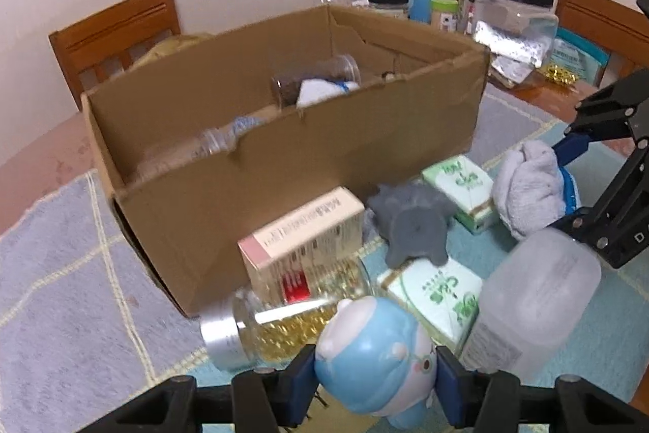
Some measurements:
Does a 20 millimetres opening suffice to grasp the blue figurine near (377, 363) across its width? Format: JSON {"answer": false}
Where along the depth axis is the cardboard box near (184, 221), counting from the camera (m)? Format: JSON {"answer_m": 0.178}
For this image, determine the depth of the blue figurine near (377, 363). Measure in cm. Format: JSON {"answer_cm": 11.7}
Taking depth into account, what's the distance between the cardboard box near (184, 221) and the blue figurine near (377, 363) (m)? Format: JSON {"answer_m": 0.128}
